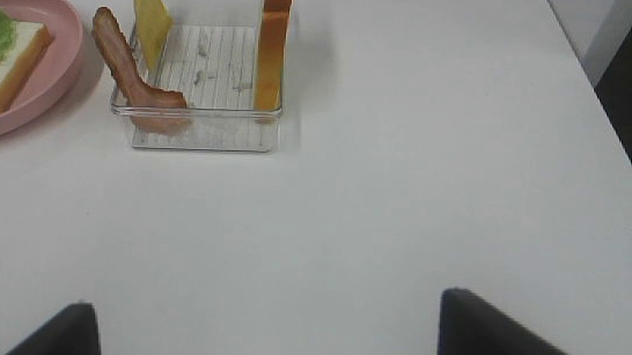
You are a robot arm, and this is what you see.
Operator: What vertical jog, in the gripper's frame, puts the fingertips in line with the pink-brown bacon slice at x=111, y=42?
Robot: Viewed through the wrist-mounted camera, the pink-brown bacon slice at x=111, y=42 is displaced vertically from the gripper's boresight by 1.7 cm up.
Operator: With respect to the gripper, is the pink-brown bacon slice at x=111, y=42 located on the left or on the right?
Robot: Relative to the gripper, the pink-brown bacon slice at x=111, y=42 is on the left.
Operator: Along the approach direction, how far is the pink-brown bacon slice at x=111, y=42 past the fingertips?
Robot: Projected onto the approach axis, the distance from the fingertips to the pink-brown bacon slice at x=111, y=42 comes to 35.0 cm.
